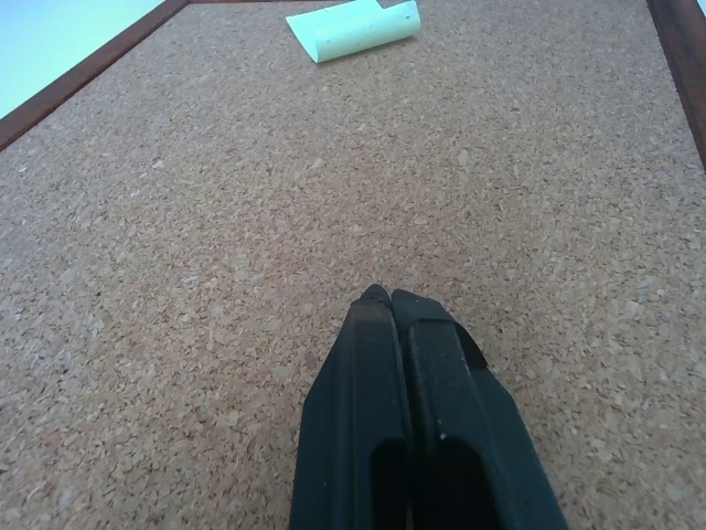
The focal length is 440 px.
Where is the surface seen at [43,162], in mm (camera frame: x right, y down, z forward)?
(-123, -42, 171)

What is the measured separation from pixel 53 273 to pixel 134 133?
0.075 m

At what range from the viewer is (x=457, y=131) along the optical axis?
15.3cm

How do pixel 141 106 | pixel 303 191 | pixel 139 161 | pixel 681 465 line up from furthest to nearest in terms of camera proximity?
pixel 141 106, pixel 139 161, pixel 303 191, pixel 681 465

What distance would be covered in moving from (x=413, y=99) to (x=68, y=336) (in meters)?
0.141

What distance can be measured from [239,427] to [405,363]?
0.144ft

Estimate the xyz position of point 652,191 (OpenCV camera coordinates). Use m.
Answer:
(0.087, -0.022, 0.125)

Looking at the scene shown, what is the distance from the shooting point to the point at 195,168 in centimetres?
15.6

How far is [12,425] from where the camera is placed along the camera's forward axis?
0.099 meters

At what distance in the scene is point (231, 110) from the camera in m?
0.180

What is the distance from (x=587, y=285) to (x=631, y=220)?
2.8 centimetres

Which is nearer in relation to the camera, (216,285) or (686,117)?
(216,285)

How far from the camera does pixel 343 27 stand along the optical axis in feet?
0.652

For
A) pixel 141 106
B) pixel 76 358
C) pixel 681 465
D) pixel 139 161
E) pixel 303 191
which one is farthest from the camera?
pixel 141 106

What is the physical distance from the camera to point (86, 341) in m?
0.112

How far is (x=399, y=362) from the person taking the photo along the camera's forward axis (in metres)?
0.070

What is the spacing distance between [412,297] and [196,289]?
0.061m

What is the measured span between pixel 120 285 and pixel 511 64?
0.169m

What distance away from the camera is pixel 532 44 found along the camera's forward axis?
0.619 feet

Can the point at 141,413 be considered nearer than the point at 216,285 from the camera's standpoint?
Yes

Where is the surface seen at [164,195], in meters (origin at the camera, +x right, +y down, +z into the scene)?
(-0.064, -0.025, 0.148)

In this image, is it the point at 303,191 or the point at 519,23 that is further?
the point at 519,23

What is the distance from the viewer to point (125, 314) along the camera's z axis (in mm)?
116
